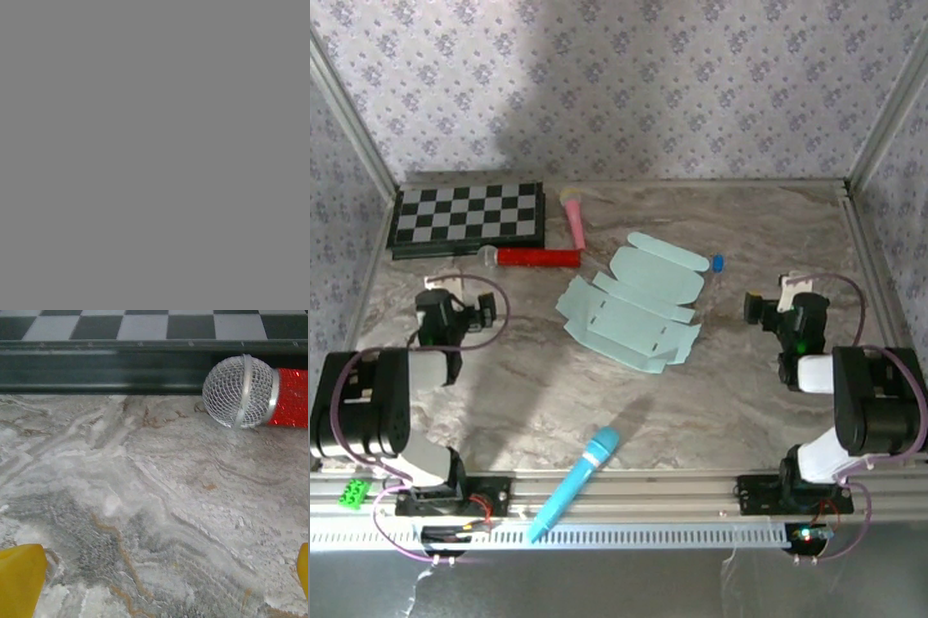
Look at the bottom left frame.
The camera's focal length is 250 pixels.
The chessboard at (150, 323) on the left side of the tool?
yes

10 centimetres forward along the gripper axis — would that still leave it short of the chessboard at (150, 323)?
yes

